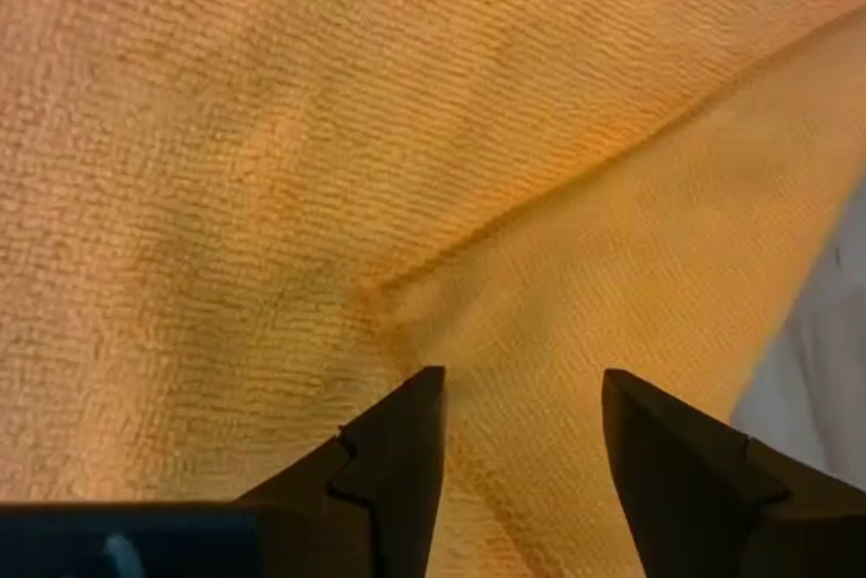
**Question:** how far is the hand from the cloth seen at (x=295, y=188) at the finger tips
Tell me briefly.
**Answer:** About 5.9 cm.

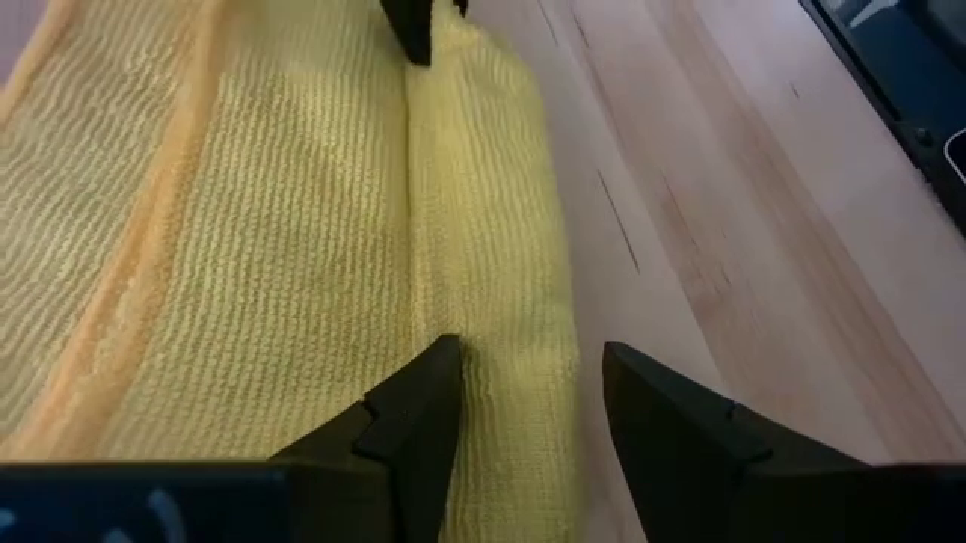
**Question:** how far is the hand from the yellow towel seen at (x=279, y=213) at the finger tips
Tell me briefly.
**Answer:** About 7.0 cm.

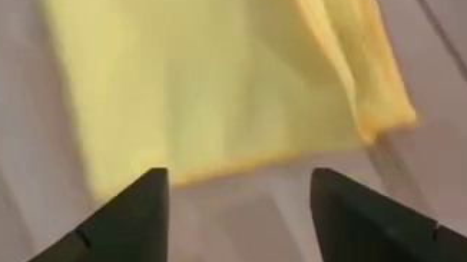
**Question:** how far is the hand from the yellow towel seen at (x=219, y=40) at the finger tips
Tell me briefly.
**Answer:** About 10.2 cm.

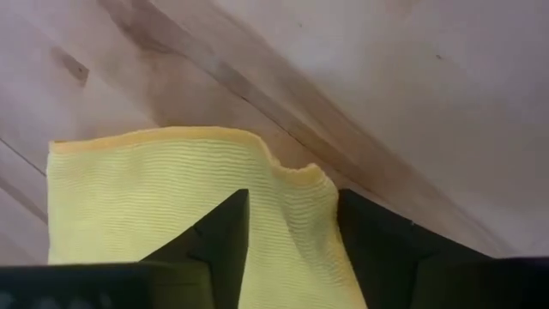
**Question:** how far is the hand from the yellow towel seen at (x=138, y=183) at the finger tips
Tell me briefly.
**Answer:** About 7.6 cm.

